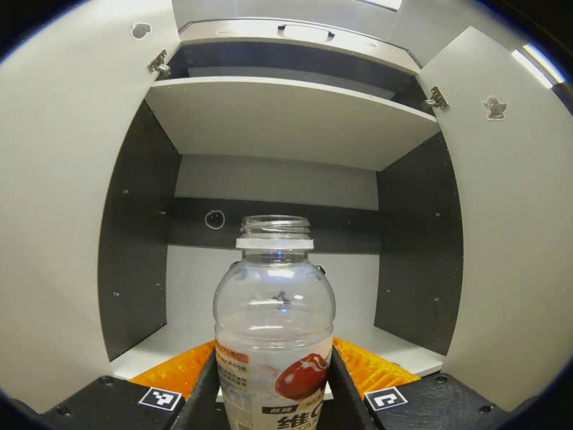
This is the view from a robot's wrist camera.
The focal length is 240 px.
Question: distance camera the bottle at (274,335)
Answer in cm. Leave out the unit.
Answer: 8.4

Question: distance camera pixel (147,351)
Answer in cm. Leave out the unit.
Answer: 24.2

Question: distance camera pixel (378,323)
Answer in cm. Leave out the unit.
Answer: 43.8

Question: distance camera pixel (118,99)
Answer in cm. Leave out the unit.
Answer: 16.5

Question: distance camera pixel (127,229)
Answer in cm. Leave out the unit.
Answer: 25.2

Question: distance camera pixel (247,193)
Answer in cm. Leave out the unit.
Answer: 46.8

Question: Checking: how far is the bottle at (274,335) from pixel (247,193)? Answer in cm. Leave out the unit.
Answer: 40.5

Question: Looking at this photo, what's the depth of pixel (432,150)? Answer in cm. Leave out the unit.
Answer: 32.6

